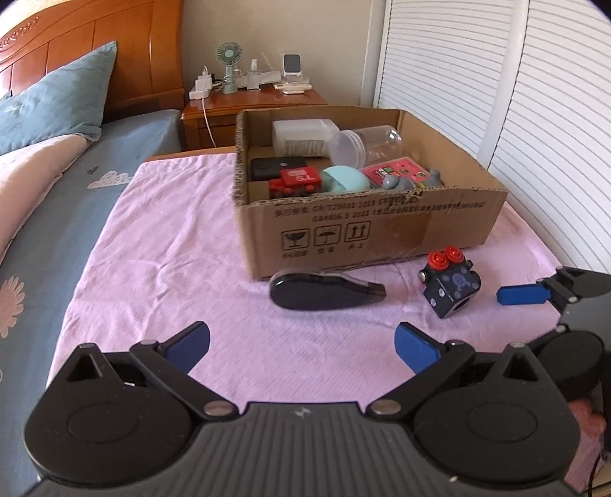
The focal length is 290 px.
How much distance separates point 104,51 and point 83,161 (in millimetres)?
495

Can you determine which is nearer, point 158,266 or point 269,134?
point 158,266

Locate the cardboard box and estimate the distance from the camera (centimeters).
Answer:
(382,229), 21.7 centimeters

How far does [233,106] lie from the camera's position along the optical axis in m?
0.779

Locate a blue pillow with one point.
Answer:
(50, 111)

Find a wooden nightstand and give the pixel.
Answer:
(252, 103)

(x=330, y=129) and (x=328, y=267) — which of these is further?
(x=330, y=129)

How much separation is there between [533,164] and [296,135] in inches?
19.78

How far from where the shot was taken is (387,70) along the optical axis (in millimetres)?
996

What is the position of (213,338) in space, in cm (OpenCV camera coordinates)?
(-6.4, 5.9, 19.3)

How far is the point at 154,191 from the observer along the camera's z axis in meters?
0.323

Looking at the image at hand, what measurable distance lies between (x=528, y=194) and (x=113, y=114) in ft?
4.306

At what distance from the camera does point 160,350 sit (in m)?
0.092

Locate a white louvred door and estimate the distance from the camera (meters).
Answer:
[516,96], 0.415 meters

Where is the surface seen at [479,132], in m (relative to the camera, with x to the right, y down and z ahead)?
(0.474, -0.333, 0.603)

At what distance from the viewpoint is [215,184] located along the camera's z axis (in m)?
0.334

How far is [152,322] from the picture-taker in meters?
0.197

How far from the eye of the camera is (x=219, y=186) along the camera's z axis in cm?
33.1

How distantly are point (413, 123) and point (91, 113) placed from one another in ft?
2.975

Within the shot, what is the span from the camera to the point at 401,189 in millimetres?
244

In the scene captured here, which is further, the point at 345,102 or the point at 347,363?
the point at 345,102
